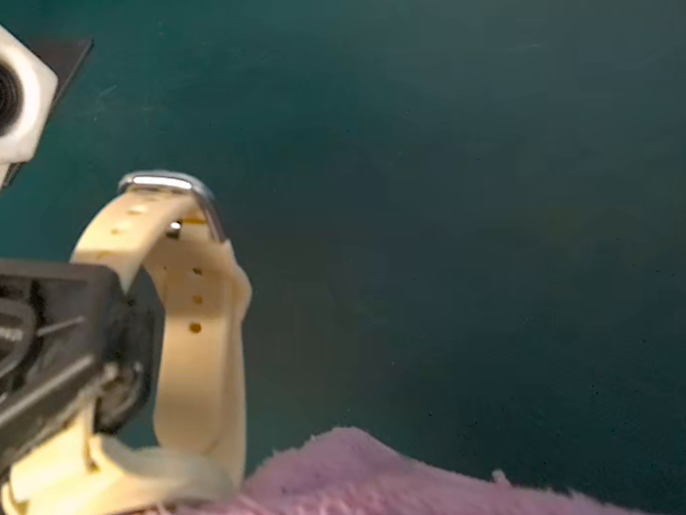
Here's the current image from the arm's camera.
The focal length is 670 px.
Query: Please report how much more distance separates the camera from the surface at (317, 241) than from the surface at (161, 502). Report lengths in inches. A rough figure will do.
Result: 12
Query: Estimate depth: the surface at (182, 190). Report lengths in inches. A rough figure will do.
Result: 4
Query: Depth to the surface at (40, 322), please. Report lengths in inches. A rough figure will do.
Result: 4
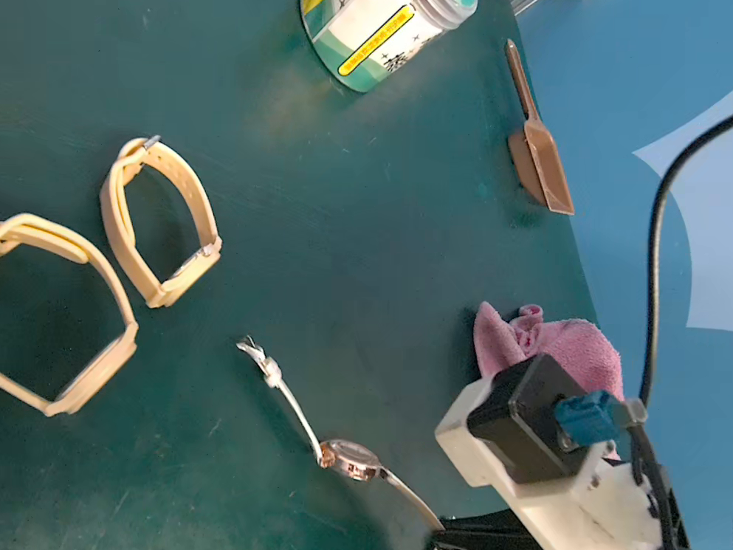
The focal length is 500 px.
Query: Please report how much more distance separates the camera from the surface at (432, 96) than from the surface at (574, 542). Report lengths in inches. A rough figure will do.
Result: 11
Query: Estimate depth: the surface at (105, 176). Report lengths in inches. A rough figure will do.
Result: 8
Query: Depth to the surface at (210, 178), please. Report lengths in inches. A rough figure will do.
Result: 10
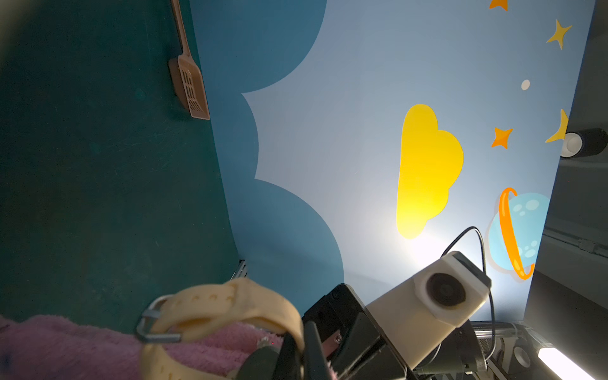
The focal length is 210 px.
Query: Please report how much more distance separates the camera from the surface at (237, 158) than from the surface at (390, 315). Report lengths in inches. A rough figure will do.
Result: 17
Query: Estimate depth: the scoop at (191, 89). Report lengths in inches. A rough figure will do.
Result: 17
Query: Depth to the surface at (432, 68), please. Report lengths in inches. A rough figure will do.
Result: 20
